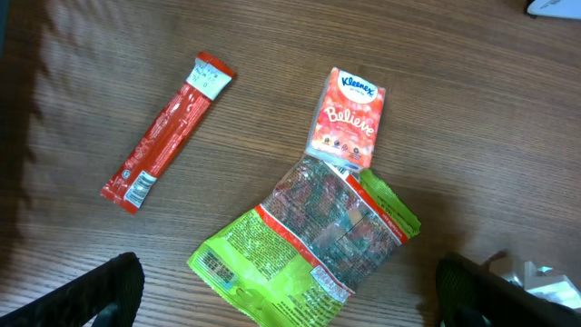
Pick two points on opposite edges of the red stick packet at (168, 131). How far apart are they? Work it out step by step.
True span ≈ 15.3 cm
Edge pixels: (117, 204), (219, 60)
Span in pixels = √((219 - 117)² + (204 - 60)²) = 176 px
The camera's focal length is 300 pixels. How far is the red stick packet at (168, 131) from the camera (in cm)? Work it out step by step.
Distance = focal length · true span / span in pixels = 300 · 15.3 / 176 = 26.1 cm
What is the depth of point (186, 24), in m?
0.250
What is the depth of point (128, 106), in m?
0.251
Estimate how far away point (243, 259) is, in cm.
26.4
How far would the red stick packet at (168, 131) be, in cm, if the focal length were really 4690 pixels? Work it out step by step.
Distance = focal length · true span / span in pixels = 4690 · 15.3 / 176 = 407.7 cm
